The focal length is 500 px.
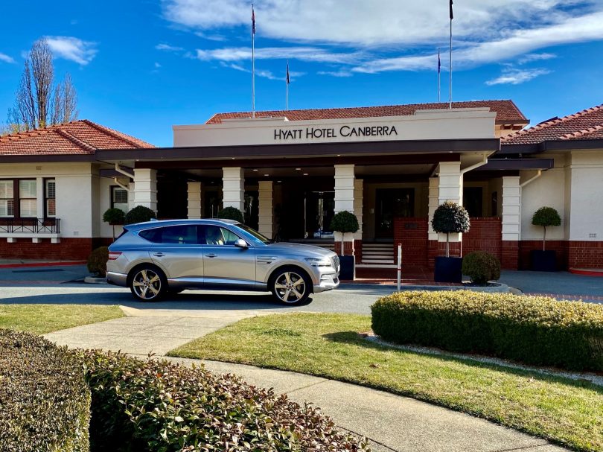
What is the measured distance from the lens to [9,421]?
2.43 meters

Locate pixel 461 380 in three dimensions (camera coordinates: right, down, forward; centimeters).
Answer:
(164, 158, 512)

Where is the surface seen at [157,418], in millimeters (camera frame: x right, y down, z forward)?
(-857, 1147, 2969)

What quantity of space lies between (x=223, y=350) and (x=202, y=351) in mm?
259

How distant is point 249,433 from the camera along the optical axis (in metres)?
2.72

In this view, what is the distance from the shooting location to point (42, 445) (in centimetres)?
239

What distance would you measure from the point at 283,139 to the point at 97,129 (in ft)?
40.6

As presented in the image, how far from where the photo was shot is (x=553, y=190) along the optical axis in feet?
61.5

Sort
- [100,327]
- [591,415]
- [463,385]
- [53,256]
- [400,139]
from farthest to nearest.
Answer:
[53,256]
[400,139]
[100,327]
[463,385]
[591,415]

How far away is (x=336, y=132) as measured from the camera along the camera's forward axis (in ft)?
56.8

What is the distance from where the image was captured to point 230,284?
10.8 meters

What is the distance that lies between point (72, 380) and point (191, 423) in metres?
0.82

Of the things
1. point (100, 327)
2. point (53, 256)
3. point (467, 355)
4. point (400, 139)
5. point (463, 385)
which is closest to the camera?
point (463, 385)

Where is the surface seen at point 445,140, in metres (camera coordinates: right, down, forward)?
(4.32, -2.57, 14.95)

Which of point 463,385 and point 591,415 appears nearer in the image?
point 591,415

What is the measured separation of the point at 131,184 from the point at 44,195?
4.40 m

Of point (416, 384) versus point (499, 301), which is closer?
point (416, 384)

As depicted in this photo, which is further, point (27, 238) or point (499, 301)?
point (27, 238)

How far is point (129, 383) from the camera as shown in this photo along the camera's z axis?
11.4 feet

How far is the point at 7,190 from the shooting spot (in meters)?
22.0

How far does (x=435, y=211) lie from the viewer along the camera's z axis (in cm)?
1520

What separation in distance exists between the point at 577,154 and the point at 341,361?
51.7ft

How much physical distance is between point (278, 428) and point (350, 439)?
0.43 metres
